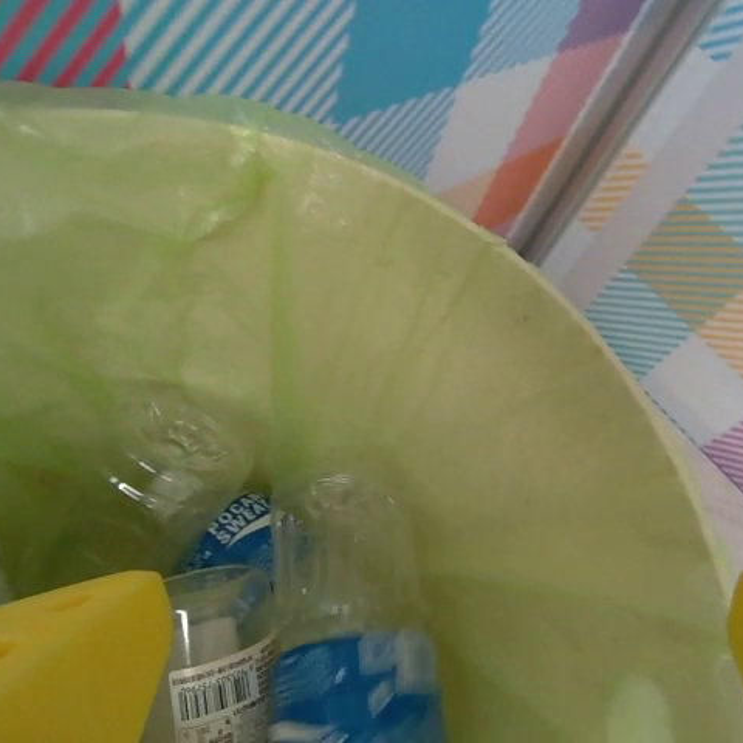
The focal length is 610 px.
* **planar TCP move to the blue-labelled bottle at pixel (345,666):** left by 3.7 centimetres; down by 12.2 centimetres
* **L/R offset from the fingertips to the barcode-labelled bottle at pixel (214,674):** left by 8.7 centimetres
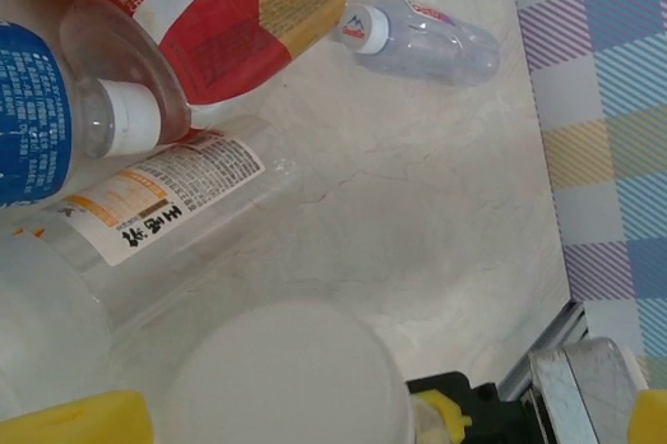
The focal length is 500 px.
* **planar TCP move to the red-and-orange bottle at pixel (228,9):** left by 6.8 centimetres; up by 6.3 centimetres
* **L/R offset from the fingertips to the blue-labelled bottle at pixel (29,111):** left by 11.2 centimetres
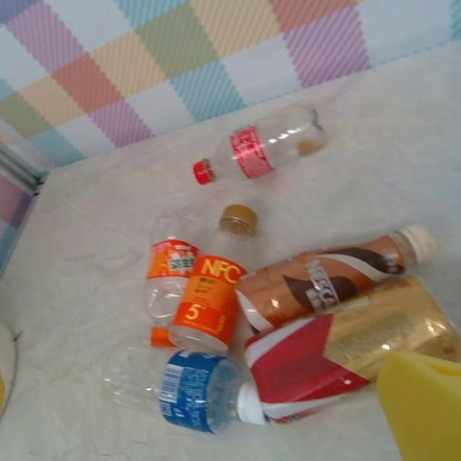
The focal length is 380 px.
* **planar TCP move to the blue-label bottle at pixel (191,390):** right by 0.5 centimetres; down by 17.6 centimetres
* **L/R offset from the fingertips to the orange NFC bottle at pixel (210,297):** right by 2.3 centimetres
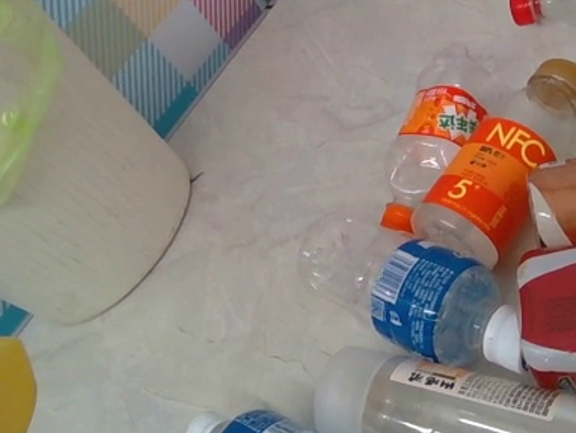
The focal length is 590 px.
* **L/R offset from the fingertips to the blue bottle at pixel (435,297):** right by 6.1 centimetres
